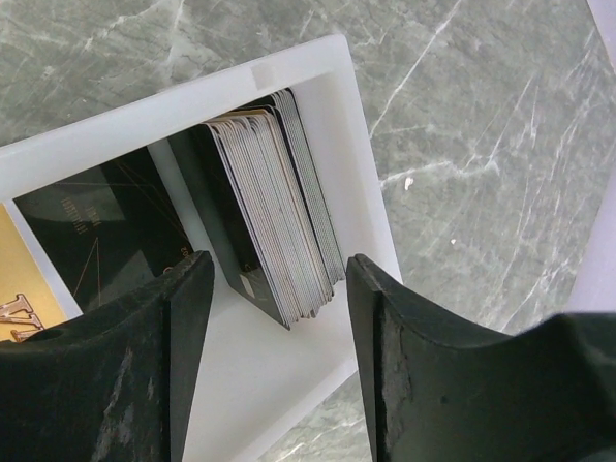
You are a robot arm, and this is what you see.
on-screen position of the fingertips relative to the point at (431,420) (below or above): above
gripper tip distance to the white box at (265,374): 4.6 cm
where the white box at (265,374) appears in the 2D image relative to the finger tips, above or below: below
